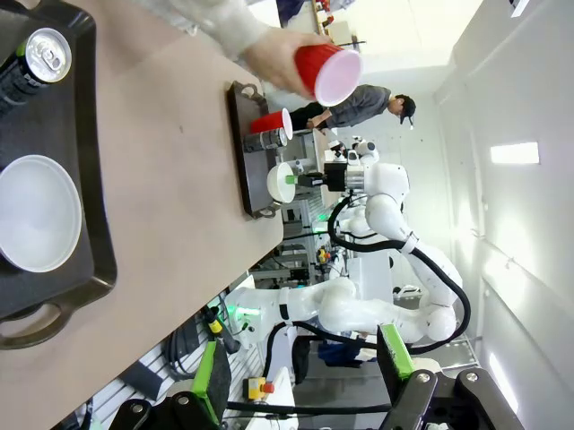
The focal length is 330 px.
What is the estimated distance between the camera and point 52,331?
0.911 feet

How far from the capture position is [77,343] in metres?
0.36

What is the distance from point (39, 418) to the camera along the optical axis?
26.2 centimetres

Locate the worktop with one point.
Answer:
[171,178]

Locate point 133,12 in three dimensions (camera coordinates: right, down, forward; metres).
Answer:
(-0.263, -0.377, 0.455)

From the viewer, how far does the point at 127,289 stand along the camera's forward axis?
1.528 feet

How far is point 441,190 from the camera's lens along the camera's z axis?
4.96 m

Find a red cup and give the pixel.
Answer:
[271, 120]

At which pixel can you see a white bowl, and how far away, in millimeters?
(37, 212), 291 millimeters

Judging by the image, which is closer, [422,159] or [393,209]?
[393,209]

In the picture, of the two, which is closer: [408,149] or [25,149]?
[25,149]

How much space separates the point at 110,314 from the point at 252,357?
82.4cm

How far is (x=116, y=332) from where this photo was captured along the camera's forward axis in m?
0.43

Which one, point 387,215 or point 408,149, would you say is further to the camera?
point 408,149

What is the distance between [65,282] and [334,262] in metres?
2.31

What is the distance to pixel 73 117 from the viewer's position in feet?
1.17

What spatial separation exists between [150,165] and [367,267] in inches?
83.01

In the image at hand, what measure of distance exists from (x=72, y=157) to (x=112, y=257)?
143mm

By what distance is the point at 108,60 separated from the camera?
1.354ft

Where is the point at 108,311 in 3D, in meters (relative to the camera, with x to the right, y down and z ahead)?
(-0.253, 0.132, 0.425)

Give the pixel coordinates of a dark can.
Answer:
[31,64]
